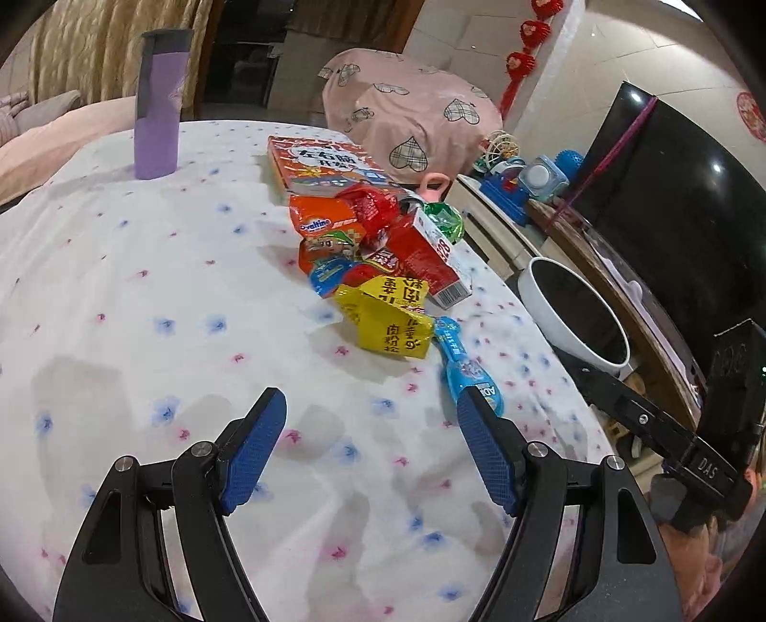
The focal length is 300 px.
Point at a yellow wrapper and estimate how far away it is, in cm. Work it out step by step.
Location: (387, 307)
Opposite edges: (341, 309), (433, 320)
Size in the image = √((433 - 341)² + (320 - 309)²) = 93 px
Real size ≈ 6.0 cm
Distance = focal length × real size / size in the image = 300 × 6.0 / 93 = 19.4 cm
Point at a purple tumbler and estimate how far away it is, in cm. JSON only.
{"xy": [158, 130], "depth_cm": 22.8}
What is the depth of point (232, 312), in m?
0.190
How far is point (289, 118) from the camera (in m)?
2.423
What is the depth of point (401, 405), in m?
0.183
